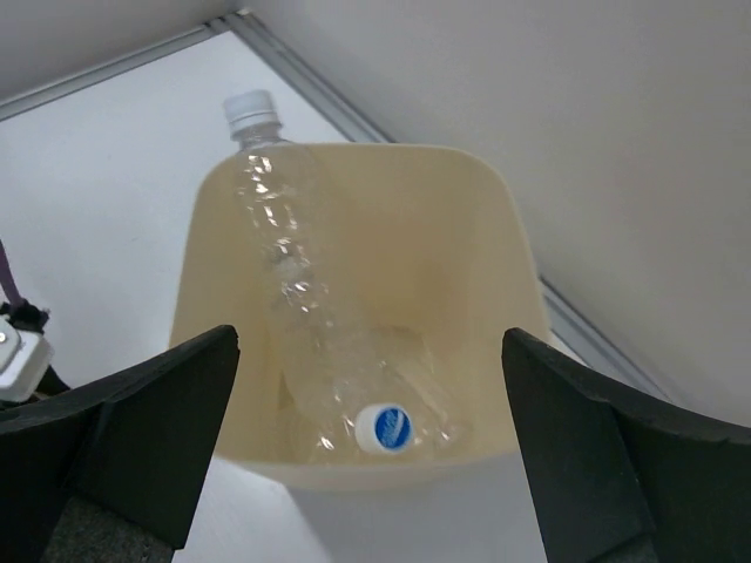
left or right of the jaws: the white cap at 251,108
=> left
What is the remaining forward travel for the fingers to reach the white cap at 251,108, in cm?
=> 18.4 centimetres
